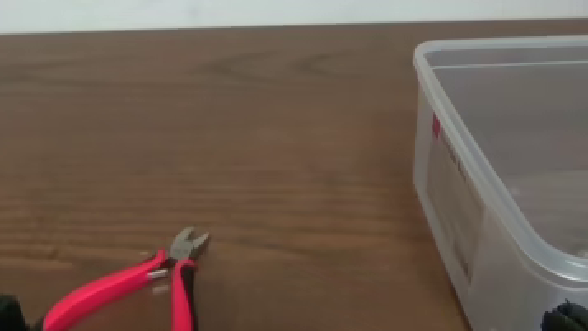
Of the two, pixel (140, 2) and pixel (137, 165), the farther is pixel (140, 2).
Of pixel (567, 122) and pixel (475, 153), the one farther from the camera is pixel (567, 122).
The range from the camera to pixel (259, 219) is 13.6 inches.
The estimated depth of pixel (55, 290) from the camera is 11.8 inches.
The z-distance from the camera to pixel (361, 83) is 19.3 inches.
